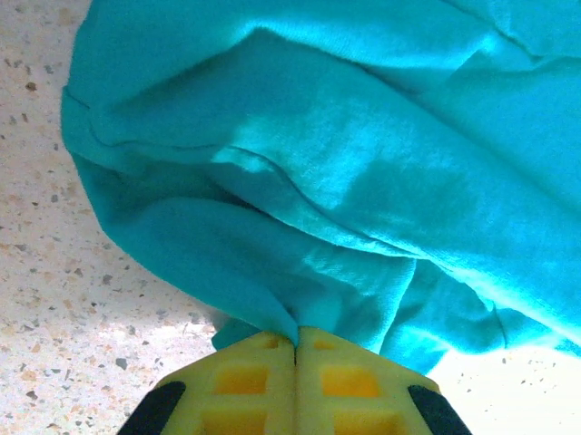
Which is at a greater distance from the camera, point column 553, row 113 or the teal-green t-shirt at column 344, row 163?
Point column 553, row 113, by depth.
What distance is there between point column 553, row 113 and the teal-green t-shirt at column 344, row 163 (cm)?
The distance is about 8.1 centimeters.
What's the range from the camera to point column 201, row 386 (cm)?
I'd estimate 6.2 centimeters.
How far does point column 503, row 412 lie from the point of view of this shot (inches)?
It's about 5.9 inches away.
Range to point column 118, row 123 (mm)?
Around 87 millimeters.
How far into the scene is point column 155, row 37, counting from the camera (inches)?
Maybe 3.3 inches.
